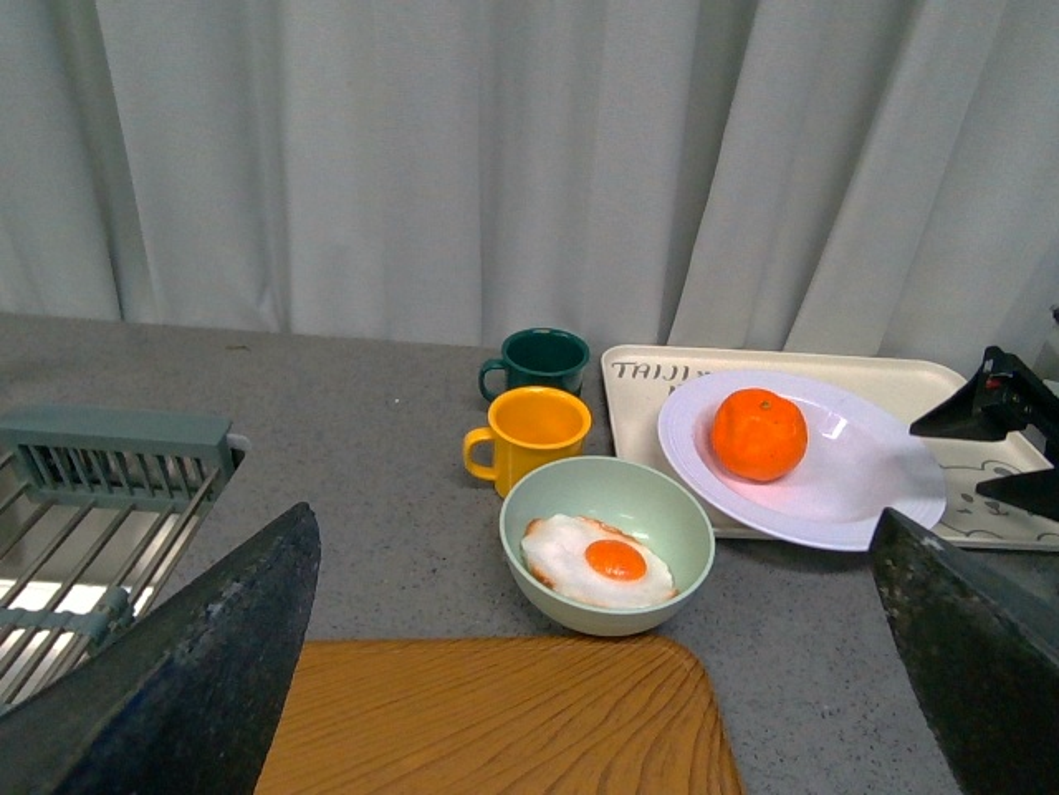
Which way must the camera pan, right or left, for the orange located at (x=758, y=434) to arrive at the middle of the frame?
right
Would the plate located at (x=862, y=464) have to move leftward in the picture to reach its centre?
yes
Panning which way, right or left, would carry the plate located at (x=862, y=464) out of view before it ever reaches the centre?
left
